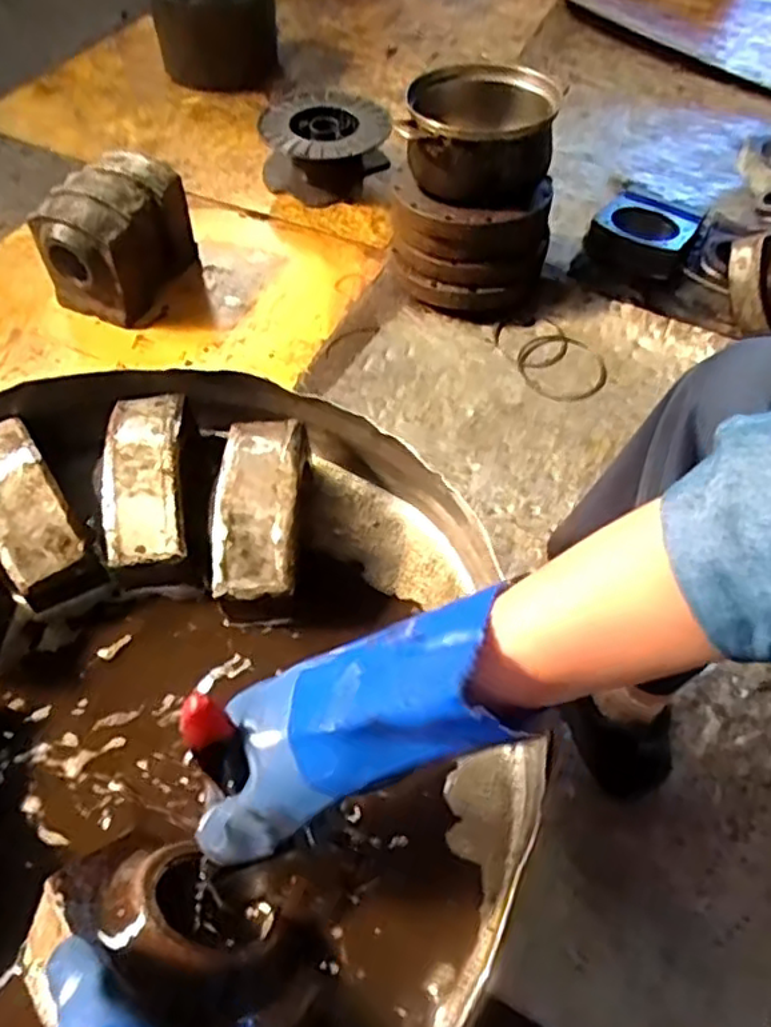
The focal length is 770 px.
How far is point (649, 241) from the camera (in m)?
1.066
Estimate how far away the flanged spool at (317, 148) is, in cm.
129.7
